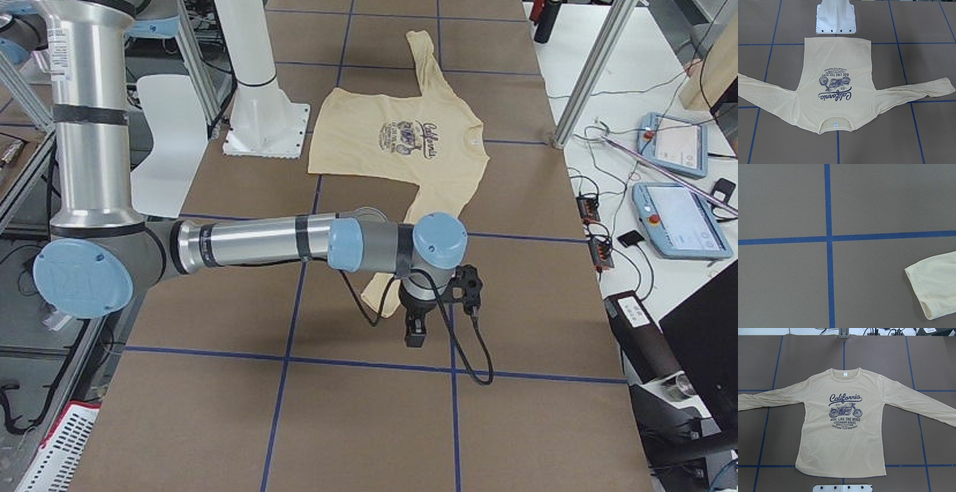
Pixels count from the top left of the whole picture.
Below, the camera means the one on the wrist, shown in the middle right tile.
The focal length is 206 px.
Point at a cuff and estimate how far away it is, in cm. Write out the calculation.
Pixel: (923, 289)
Endpoints: (910, 266), (936, 318)
Size in the image = sqrt((936 - 910)**2 + (318 - 266)**2) = 58 px
True size ~ 9.1 cm
Distance = focal length * true size / size in the image = 206 * 9.1 / 58 = 32.3 cm
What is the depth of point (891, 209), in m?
0.357
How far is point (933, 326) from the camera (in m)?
0.347
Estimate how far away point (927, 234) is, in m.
0.352
